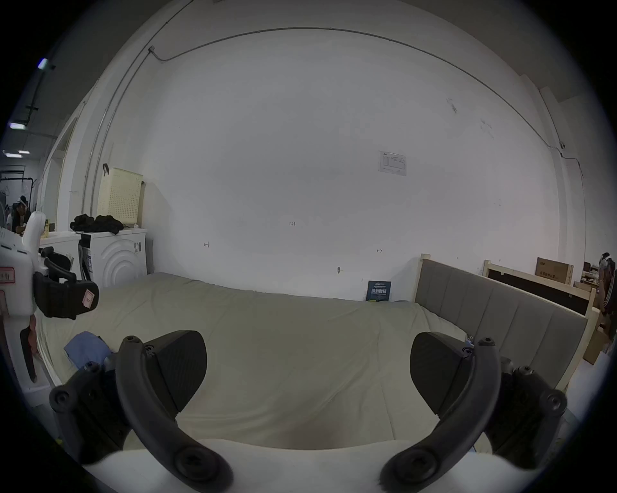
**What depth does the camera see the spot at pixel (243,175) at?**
About 117.9 cm

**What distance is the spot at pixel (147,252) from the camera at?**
About 125.6 cm

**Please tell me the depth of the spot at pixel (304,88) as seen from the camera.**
About 108.6 cm

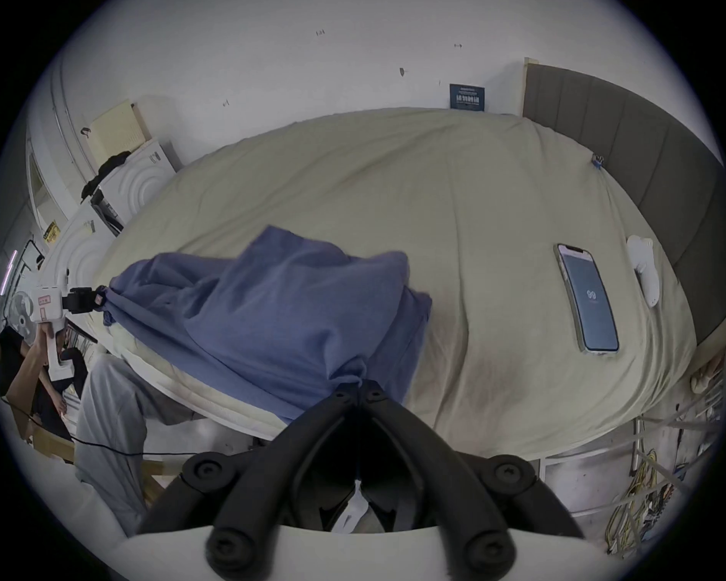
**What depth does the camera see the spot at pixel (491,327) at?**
About 17.1 cm

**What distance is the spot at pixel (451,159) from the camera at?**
About 34.0 cm

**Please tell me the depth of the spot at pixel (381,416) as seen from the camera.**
About 7.5 cm

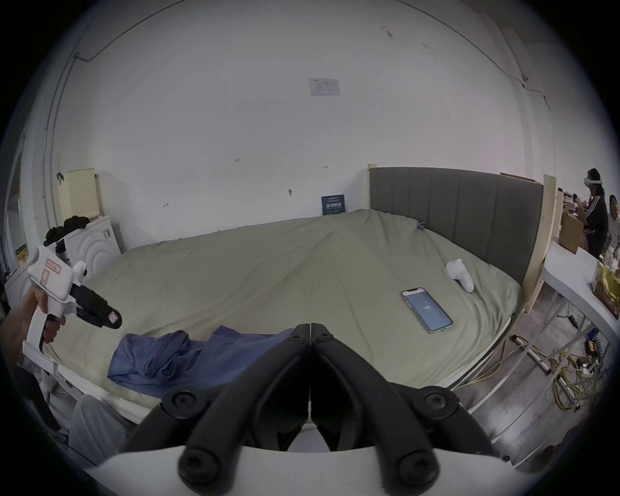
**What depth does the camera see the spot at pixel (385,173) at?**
About 100.8 cm

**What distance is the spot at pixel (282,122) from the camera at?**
About 107.0 cm

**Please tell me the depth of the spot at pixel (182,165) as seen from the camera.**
About 103.4 cm

